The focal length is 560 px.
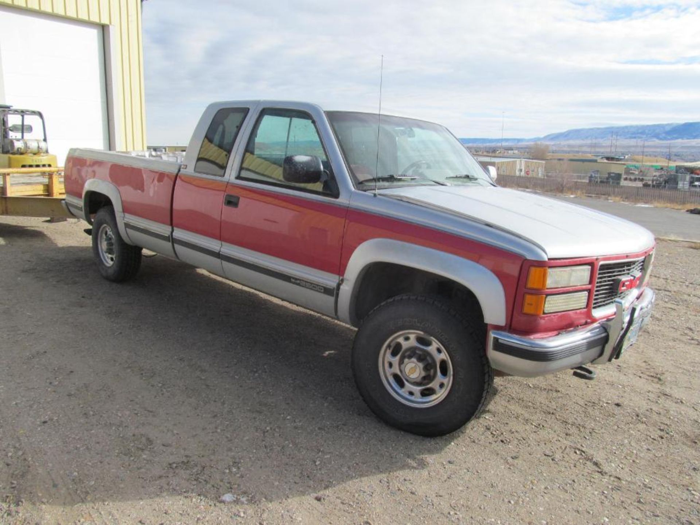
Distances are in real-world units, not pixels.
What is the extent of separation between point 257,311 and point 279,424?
7.45 ft

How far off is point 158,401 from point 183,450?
643 millimetres

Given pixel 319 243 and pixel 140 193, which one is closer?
pixel 319 243

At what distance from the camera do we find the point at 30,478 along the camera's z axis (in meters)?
2.80

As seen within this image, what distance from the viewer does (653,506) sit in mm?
2842

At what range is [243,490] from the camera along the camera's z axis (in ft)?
9.23

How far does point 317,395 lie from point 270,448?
0.75m

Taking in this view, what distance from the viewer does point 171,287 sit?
6.29m

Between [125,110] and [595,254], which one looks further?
[125,110]

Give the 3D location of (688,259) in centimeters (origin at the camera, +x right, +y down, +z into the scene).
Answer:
(566, -5, 937)

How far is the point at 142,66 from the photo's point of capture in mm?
16688

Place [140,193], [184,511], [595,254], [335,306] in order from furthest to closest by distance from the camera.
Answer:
[140,193] > [335,306] > [595,254] > [184,511]

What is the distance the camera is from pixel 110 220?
5906 mm

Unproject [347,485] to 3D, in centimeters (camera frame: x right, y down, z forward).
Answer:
(-1, 116, 291)

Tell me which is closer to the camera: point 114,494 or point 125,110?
point 114,494

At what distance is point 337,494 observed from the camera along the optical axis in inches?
111

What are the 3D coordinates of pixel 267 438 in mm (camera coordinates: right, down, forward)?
(-486, 1034, 3295)

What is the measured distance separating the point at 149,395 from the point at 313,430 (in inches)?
45.8

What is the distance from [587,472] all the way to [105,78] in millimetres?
16403

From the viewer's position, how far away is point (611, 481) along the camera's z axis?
10.00ft

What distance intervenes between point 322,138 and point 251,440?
2.06 metres

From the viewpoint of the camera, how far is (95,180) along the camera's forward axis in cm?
597

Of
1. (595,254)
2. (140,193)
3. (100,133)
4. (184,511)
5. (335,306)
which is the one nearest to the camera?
(184,511)
